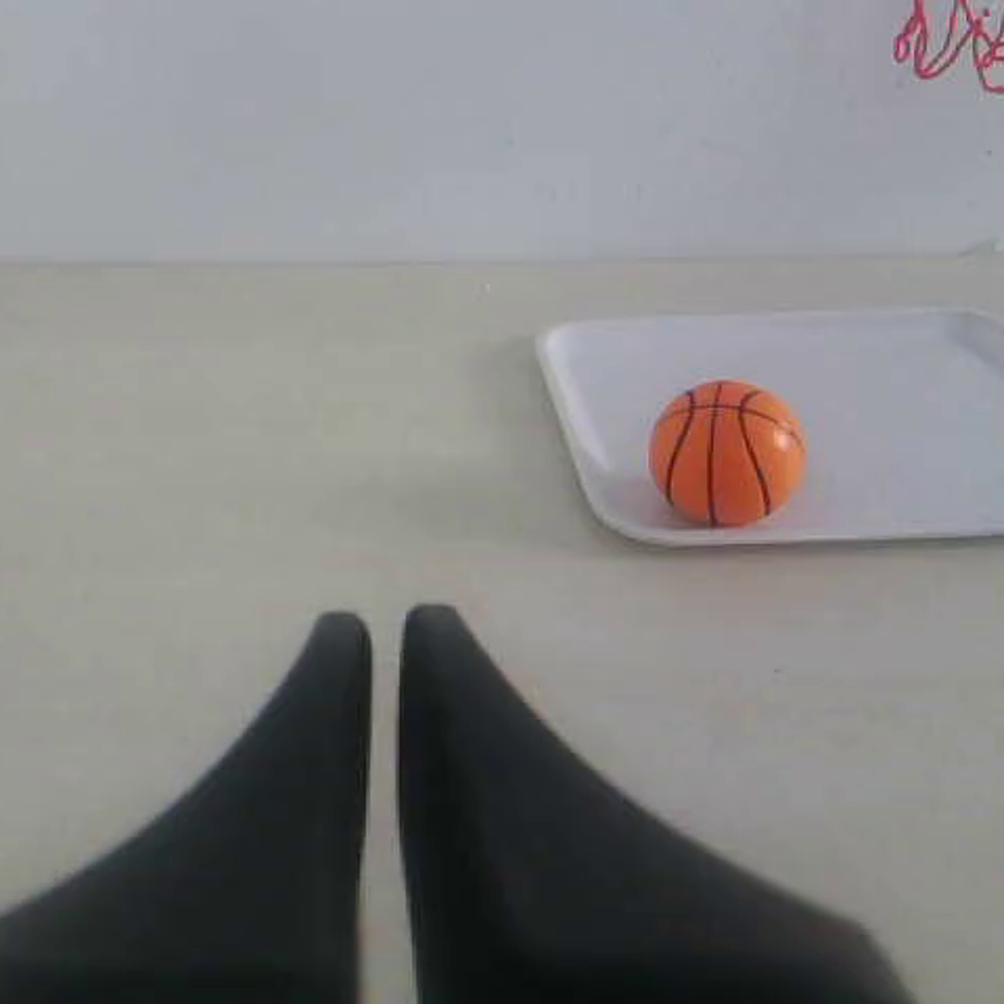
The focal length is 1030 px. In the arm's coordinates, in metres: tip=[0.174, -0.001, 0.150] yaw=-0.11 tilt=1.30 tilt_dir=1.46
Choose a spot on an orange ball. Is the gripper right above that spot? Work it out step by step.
Orange ball: pixel (724, 450)
Going straight down, the gripper lands: below the image
Offset right in the image: about 0.130 m
Offset up in the image: about 0.246 m
Image right, in the arm's axes = (cos(yaw), sin(yaw)) = (cos(-0.11), sin(-0.11)) = (0.994, -0.110)
Image up, in the arm's axes = (-sin(yaw), cos(yaw)) = (0.110, 0.994)
Move = offset right * image right + offset up * image up = 0.130 * (0.994, -0.110) + 0.246 * (0.110, 0.994) = (0.156, 0.230) m
New position = tip + move = (0.174, -0.001) + (0.156, 0.230) = (0.330, 0.229) m
Length of the move = sqrt(0.156^2 + 0.230^2) = 0.278 m
Lined up (within 0.02 m)? 0.278 >= 0.02, so no
